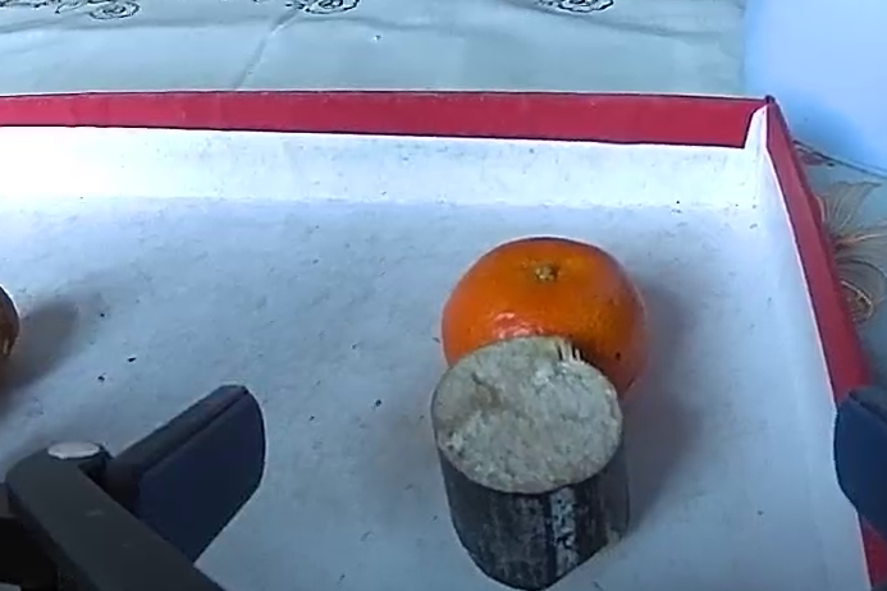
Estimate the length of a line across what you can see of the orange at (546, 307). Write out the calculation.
Real span ≈ 4.0 cm
Edges: (452, 290), (645, 326)
Span in pixels = √((645 - 452)² + (326 - 290)²) = 196 px
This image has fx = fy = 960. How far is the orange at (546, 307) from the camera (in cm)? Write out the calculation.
Depth = focal length · real span / span in pixels = 960 · 4.0 / 196 = 19.6 cm
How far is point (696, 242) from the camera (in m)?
0.256
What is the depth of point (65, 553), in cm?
6.8
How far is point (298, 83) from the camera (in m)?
0.364
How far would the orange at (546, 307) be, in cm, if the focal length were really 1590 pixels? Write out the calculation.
Depth = focal length · real span / span in pixels = 1590 · 4.0 / 196 = 32.4 cm
